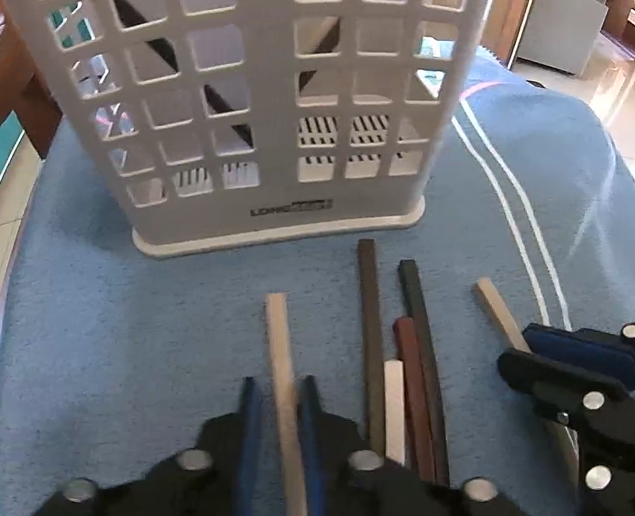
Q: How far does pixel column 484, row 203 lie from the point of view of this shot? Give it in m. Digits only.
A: 0.170
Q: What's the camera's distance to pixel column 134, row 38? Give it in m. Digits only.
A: 0.074
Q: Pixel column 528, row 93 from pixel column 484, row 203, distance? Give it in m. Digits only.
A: 0.114
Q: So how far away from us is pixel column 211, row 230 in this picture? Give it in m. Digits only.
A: 0.143
